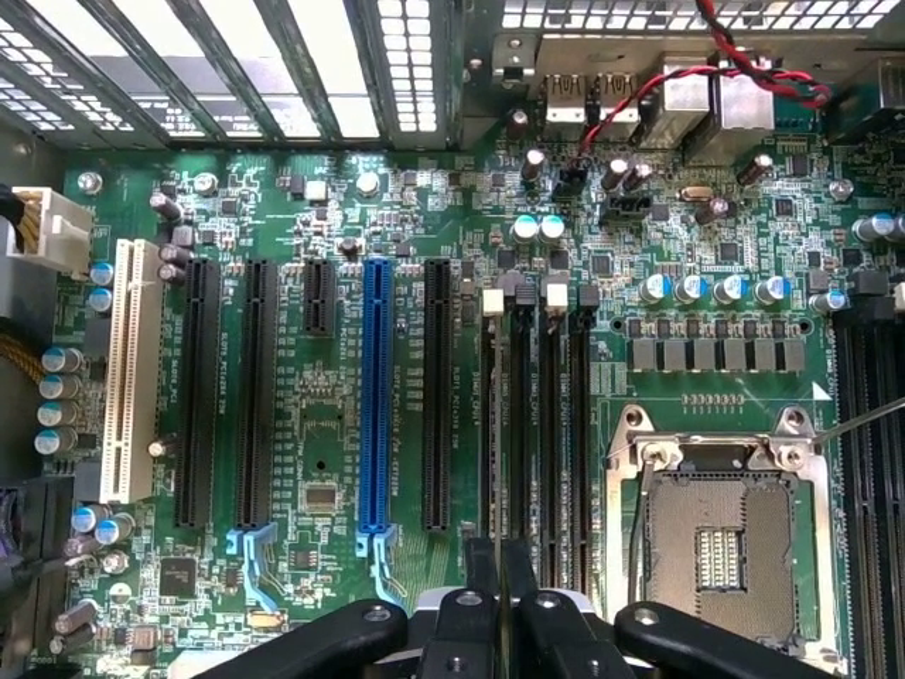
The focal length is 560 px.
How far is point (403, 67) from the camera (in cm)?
15.2
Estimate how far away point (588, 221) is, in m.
0.200
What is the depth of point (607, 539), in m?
0.188
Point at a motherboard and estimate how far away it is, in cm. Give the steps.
Location: (406, 354)
Opposite edges: (78, 406), (834, 400)
Apparent span = √((834 − 78)² + (406 − 400)²) = 756 px
Real span ≈ 26.3 cm
Distance from the camera = focal length × real span / apparent span = 560 × 26.3 / 756 = 19.5 cm
